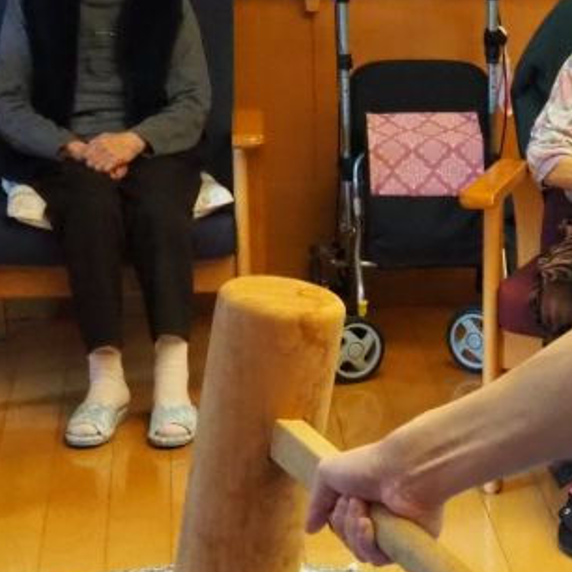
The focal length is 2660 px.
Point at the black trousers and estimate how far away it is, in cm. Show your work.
Pixel: (126, 236)
Edges: (131, 163), (152, 339)
Size in the image = sqrt((152 - 131)**2 + (339 - 163)**2) = 177 px
Physical size ~ 32.9 cm
Depth = focal length * physical size / size in the image = 2660 * 32.9 / 177 = 494.4 cm
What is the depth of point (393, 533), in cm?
273.4
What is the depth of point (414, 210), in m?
5.200
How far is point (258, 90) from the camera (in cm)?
563.0
